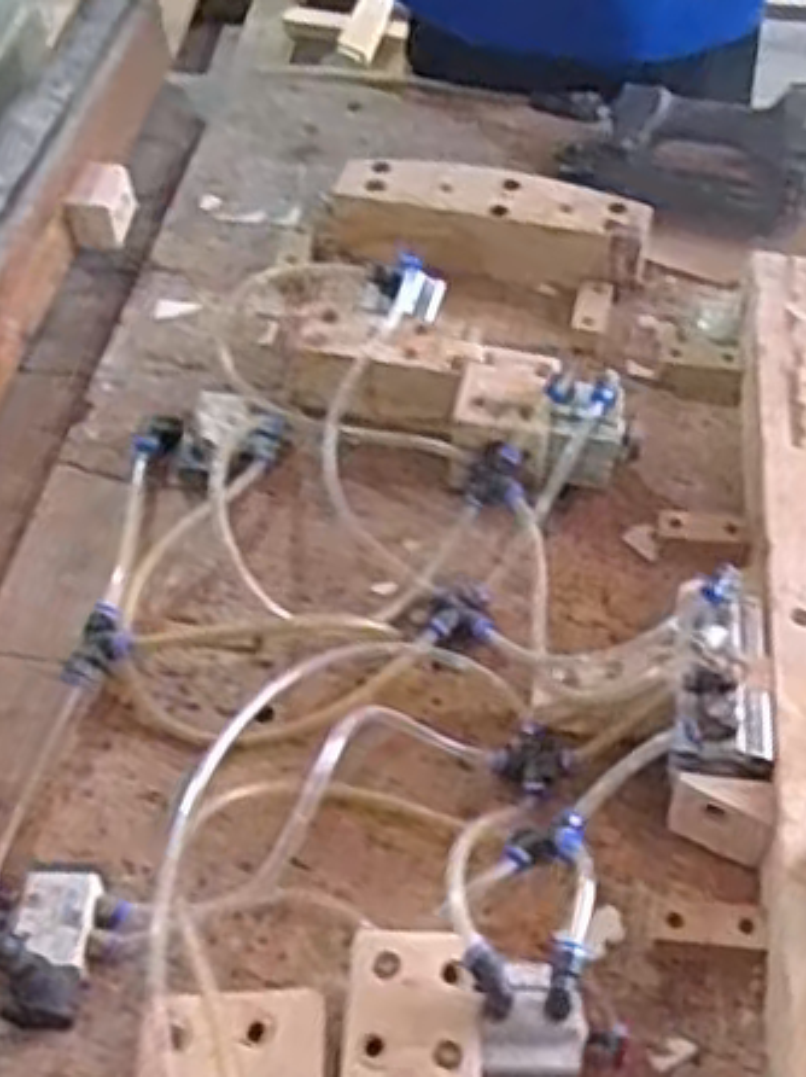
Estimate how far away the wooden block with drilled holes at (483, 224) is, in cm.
109.2
